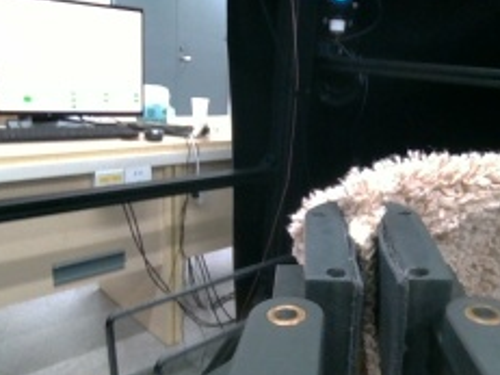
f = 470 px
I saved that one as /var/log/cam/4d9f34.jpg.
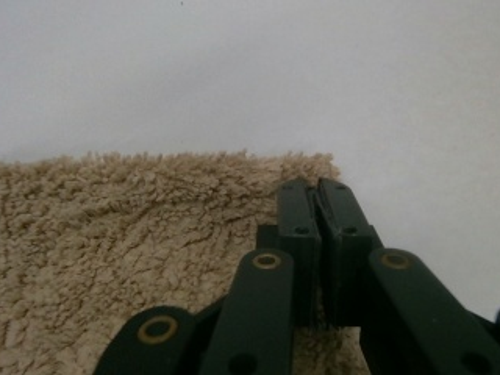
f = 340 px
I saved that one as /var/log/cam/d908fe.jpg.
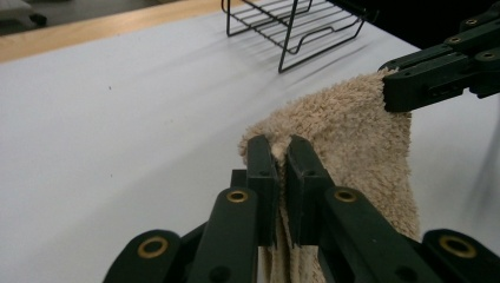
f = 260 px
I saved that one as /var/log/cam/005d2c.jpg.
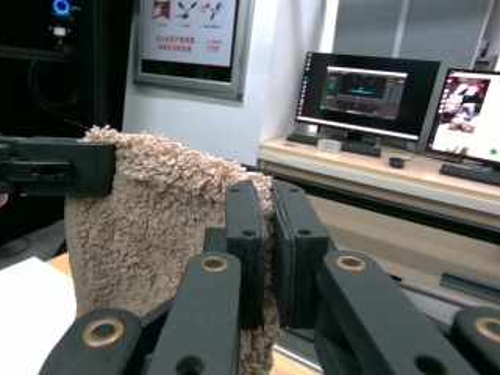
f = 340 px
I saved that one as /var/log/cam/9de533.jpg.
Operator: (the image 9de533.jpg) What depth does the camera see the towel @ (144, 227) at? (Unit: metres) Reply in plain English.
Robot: 0.16 m, roughly.
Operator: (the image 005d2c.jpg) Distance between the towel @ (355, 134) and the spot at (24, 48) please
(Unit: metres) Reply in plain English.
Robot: Close to 0.41 m.
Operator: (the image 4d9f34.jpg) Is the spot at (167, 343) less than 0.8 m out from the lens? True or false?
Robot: false
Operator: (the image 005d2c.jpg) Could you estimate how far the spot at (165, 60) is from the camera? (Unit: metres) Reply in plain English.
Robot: About 0.32 m from the camera.
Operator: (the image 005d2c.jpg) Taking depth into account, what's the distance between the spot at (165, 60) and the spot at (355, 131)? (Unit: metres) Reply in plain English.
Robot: approx 0.26 m
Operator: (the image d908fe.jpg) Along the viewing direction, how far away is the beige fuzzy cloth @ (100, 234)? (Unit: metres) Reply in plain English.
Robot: About 0.09 m from the camera.
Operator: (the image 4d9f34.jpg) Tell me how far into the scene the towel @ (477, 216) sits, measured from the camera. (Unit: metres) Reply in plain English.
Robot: Roughly 0.15 m.
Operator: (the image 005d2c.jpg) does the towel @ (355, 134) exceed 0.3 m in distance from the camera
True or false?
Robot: false
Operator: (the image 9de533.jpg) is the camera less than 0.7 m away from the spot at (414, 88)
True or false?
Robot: false
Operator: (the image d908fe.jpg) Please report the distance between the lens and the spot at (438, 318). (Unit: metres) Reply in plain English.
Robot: Estimated at 0.05 m.
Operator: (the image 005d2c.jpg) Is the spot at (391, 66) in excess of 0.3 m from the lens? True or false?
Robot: false
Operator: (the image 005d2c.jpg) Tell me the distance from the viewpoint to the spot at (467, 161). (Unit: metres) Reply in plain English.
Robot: Around 0.28 m.
